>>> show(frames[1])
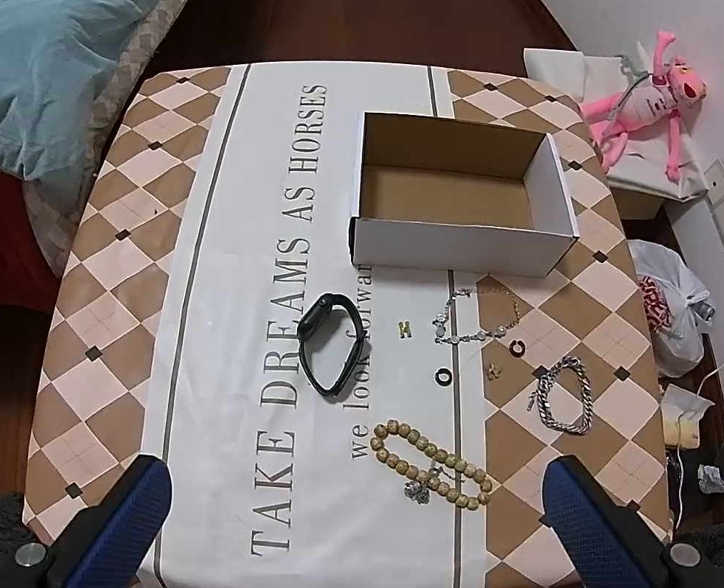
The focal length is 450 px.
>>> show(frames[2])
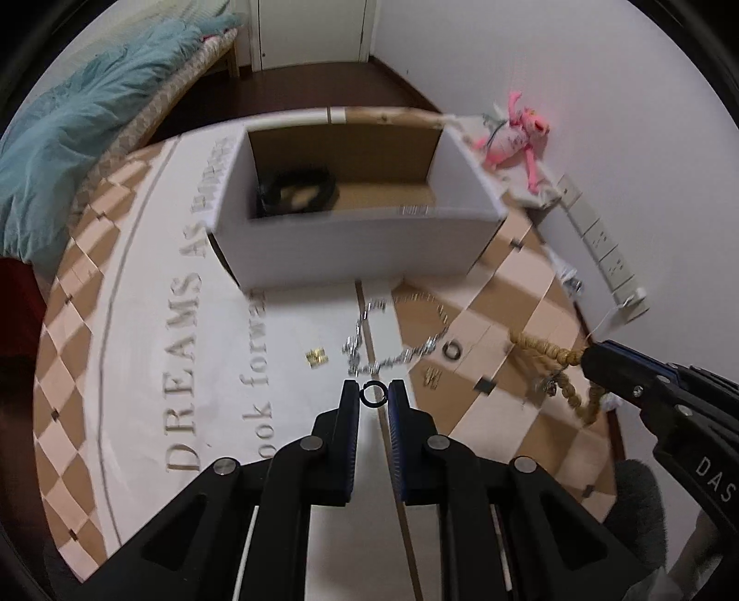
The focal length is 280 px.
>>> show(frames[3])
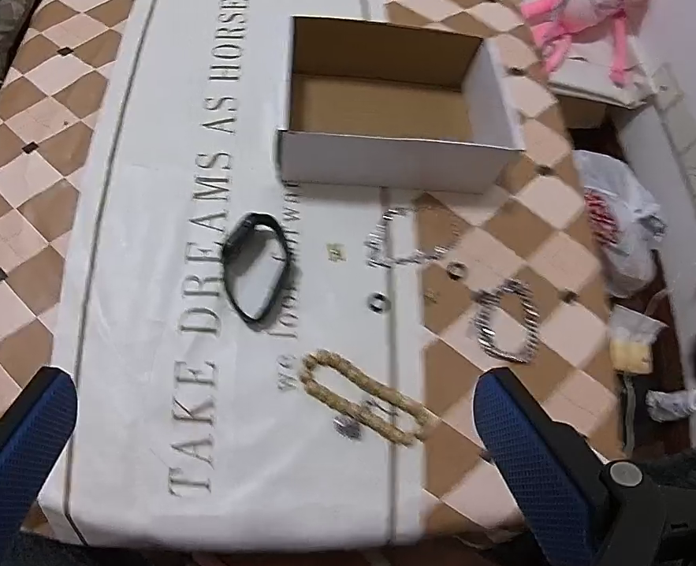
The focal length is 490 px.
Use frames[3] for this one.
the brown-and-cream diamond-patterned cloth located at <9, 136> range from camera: 34 cm.
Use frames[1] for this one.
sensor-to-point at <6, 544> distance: 25 cm.
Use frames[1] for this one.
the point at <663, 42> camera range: 71 cm.
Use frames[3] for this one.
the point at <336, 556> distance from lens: 68 cm.
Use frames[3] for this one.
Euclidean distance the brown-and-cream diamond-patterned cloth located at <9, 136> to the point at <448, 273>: 40 cm.
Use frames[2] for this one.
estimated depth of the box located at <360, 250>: 17 cm.
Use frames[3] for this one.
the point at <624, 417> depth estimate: 79 cm.
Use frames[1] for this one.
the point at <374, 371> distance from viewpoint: 35 cm.
